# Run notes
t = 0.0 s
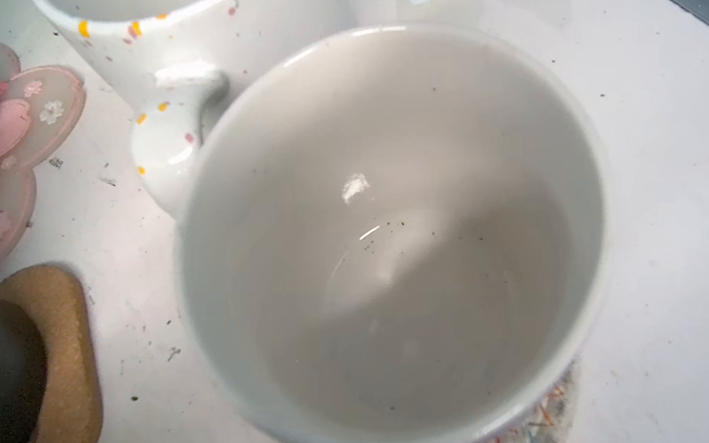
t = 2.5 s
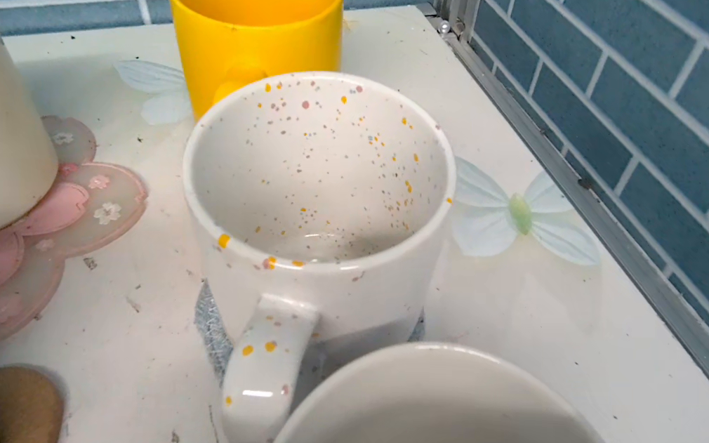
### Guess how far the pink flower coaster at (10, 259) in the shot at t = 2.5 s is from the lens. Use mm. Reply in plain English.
Somewhere near 242 millimeters.

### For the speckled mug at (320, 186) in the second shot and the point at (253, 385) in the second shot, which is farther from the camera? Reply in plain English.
The speckled mug at (320, 186) in the second shot is the farther one.

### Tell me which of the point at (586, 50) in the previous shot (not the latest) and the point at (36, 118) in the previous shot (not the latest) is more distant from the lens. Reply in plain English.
Probably the point at (36, 118) in the previous shot (not the latest).

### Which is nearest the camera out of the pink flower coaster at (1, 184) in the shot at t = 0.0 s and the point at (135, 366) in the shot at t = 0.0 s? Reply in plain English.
It looks like the point at (135, 366) in the shot at t = 0.0 s is nearer.

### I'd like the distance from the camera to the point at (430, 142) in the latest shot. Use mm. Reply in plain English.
170 millimeters or so.

